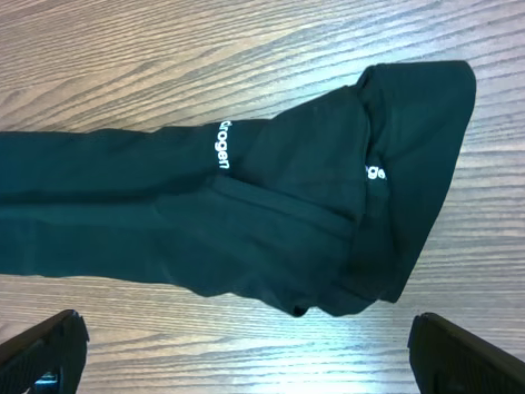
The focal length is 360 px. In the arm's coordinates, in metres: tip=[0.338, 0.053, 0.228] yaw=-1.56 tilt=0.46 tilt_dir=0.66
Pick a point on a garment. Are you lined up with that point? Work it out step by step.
Garment: pixel (276, 210)
Going straight down, the gripper lands at: (319, 229)
Error right in the picture ~ -0.034 m
Error up in the picture ~ 0.013 m
Picture right, in the arm's axes = (cos(yaw), sin(yaw)) = (cos(-1.56), sin(-1.56)) = (0.011, -1.000)
Picture up, in the arm's axes = (-sin(yaw), cos(yaw)) = (1.000, 0.011)
Move = error right * picture right + error up * picture up = -0.034 * (0.011, -1.000) + 0.013 * (1.000, 0.011) = (0.013, 0.034) m
Target = tip + move = (0.338, 0.053) + (0.013, 0.034) = (0.351, 0.087) m
Length of the move = sqrt(0.013**2 + 0.034**2) = 0.036 m
Lined up (within 0.02 m)? 0.036 >= 0.02, so no
